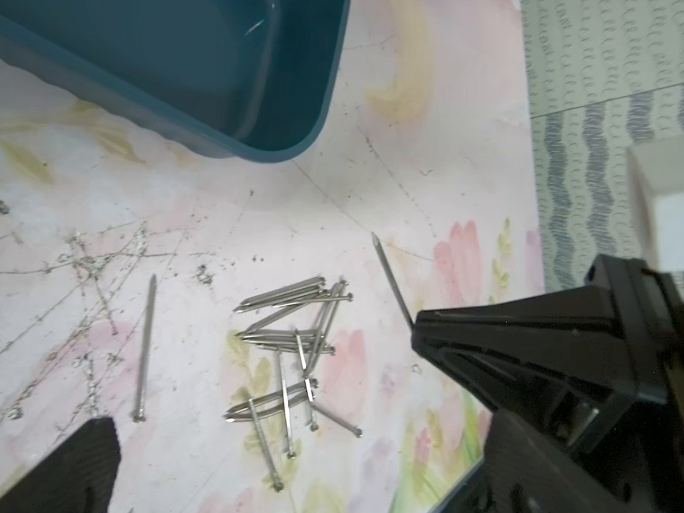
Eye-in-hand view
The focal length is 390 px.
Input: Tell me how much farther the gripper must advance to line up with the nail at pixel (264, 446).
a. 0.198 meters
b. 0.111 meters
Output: b.
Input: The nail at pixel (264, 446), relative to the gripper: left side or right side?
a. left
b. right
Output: a.
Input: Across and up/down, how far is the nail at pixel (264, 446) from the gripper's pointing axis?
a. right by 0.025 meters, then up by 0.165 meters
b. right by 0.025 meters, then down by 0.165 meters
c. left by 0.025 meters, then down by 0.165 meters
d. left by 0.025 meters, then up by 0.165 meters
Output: c.
